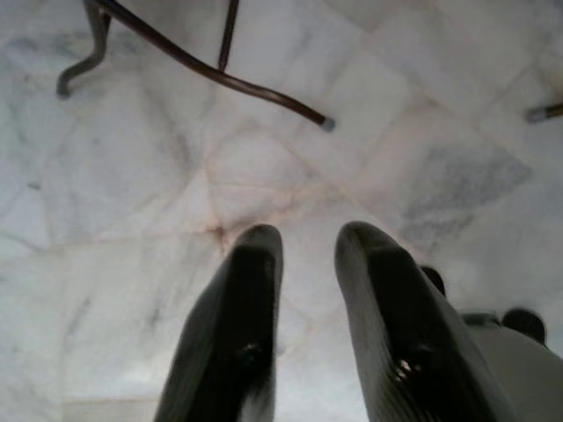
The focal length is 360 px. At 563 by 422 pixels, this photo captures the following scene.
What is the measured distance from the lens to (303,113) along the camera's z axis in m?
0.654

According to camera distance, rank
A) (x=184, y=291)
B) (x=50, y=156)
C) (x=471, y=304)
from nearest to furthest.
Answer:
(x=471, y=304) < (x=184, y=291) < (x=50, y=156)

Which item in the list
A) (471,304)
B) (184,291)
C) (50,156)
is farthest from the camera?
(50,156)

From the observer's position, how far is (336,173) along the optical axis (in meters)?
0.688

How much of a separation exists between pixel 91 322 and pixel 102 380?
116mm

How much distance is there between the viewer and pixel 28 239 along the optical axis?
31.76 inches

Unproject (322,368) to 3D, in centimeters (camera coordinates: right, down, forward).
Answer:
(6.8, 28.0, 63.3)

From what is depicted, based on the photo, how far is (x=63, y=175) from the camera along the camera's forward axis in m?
0.824

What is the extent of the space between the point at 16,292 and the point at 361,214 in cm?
76.6

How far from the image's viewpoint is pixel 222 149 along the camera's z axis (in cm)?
73.8

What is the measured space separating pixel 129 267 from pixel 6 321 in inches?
12.40

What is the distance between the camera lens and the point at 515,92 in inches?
26.04

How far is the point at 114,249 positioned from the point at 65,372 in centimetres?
26.6

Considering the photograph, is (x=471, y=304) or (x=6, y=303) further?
(x=6, y=303)

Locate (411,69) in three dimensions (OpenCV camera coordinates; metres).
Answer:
(0.251, -0.283, 0.700)

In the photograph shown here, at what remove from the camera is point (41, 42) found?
88.6 centimetres

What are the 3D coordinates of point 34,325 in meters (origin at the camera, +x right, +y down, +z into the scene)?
(-0.534, 0.244, 0.757)

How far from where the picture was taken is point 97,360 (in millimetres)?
714

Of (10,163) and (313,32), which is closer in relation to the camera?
(313,32)

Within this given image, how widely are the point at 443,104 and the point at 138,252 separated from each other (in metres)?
0.676

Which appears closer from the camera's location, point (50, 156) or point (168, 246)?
point (168, 246)

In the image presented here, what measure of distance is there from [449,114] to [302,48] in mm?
329

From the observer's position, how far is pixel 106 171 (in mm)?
799
